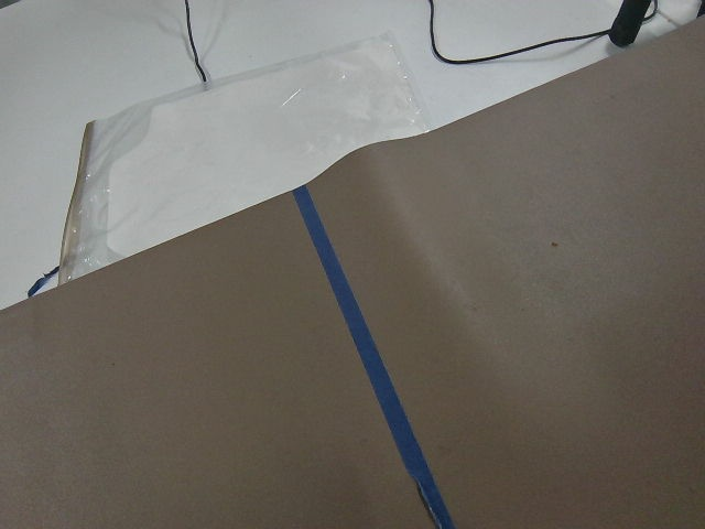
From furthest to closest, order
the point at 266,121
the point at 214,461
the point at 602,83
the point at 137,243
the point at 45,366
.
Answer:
the point at 266,121, the point at 137,243, the point at 602,83, the point at 45,366, the point at 214,461

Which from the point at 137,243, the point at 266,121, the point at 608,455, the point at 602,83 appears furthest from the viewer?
the point at 266,121

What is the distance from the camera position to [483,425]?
247mm

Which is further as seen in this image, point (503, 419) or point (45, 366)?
point (45, 366)

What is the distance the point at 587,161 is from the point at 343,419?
0.702ft

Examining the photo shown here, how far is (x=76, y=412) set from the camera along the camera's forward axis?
0.963ft

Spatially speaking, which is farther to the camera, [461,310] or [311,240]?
[311,240]

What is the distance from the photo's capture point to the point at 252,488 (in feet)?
0.831

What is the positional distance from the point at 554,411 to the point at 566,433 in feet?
0.036

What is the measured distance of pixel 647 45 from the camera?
1.167 feet

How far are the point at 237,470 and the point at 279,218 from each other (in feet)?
0.513

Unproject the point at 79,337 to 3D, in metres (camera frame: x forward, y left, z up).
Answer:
(0.320, 0.171, -0.044)

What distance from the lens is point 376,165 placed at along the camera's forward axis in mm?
341

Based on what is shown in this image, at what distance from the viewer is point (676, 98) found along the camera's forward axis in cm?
32.7

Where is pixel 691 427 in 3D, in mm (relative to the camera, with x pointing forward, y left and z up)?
(230, -153, -72)

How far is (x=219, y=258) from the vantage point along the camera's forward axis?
33.1 cm

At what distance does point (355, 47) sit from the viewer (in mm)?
580

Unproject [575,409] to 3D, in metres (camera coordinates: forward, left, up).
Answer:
(0.243, -0.106, -0.067)

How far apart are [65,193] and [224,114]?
18.8cm

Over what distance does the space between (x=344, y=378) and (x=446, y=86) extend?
0.365 metres

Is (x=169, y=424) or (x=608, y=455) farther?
(x=169, y=424)

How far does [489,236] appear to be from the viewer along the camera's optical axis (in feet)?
0.987

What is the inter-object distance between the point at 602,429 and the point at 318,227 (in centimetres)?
19.2
